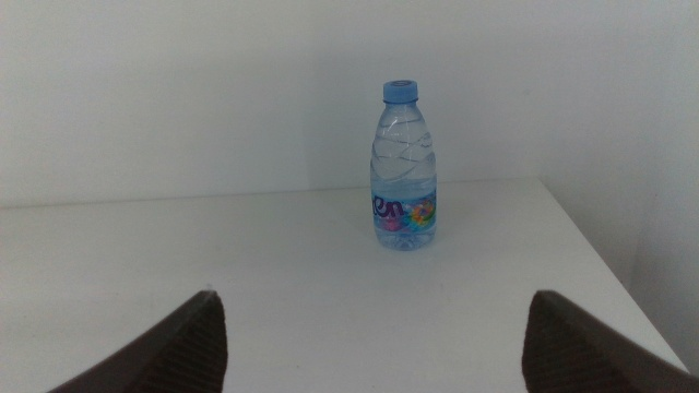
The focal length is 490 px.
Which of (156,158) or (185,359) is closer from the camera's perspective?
(185,359)

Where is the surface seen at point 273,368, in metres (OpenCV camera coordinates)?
(-0.057, 0.131, 0.376)

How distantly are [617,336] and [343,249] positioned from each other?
1.442 feet

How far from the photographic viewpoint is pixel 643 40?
22.51 inches

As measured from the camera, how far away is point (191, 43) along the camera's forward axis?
58.0 cm

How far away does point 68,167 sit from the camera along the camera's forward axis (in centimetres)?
65.6

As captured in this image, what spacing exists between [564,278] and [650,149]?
286 millimetres

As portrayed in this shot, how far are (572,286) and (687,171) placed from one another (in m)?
0.244

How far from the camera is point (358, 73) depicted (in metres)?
0.594

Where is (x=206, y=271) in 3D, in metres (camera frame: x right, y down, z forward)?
(-0.145, 0.076, 0.503)

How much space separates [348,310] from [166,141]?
35.5cm

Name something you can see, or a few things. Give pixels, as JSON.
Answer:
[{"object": "water bottle", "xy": [406, 169]}]

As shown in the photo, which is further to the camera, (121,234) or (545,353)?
(121,234)

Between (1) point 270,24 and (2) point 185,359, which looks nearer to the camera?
(2) point 185,359

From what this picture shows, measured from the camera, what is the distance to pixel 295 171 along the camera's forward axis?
654 millimetres

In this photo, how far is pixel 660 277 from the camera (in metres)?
0.627

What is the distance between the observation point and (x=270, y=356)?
38.7cm

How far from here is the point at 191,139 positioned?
63.5 cm
